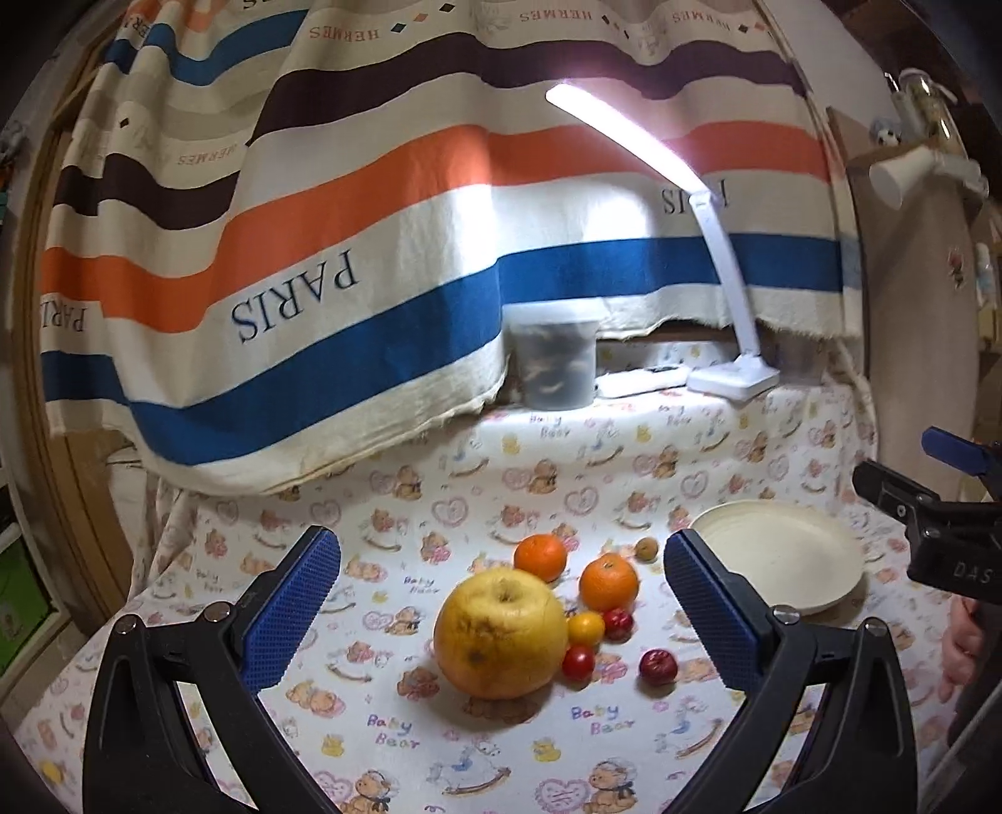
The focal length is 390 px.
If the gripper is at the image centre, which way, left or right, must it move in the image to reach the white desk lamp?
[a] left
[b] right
[b] right
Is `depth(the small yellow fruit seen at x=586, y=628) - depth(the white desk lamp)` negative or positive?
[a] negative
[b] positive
[a] negative
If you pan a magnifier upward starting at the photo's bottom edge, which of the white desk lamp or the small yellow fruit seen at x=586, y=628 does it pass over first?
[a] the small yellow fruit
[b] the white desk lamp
[a] the small yellow fruit
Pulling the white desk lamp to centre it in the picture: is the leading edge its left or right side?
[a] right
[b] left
[b] left
